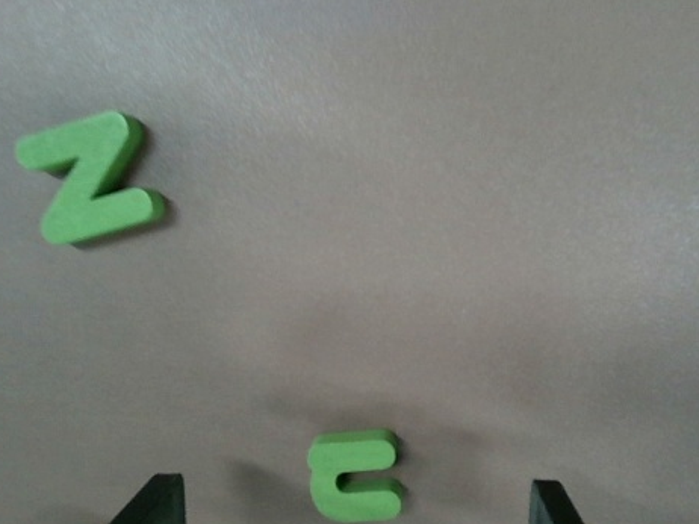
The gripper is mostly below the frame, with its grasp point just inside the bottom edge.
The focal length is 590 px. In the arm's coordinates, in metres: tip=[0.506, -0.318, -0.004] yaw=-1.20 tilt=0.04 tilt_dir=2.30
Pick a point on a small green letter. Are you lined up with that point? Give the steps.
Small green letter: pixel (345, 499)
Where the gripper would land: (358, 507)
Offset right in the image ≈ -0.003 m
Offset up in the image ≈ 0.003 m
Image right, in the arm's axes = (cos(yaw), sin(yaw)) = (cos(-1.20), sin(-1.20)) = (0.362, -0.932)
Image up, in the arm's axes = (-sin(yaw), cos(yaw)) = (0.932, 0.362)
Move = offset right * image right + offset up * image up = -0.003 * (0.362, -0.932) + 0.003 * (0.932, 0.362) = (0.002, 0.004) m
New position = tip + move = (0.506, -0.318) + (0.002, 0.004) = (0.508, -0.314) m
Distance to move = sqrt(0.002^2 + 0.004^2) = 0.004 m
Lined up (within 0.02 m)? 0.004 < 0.02, so yes
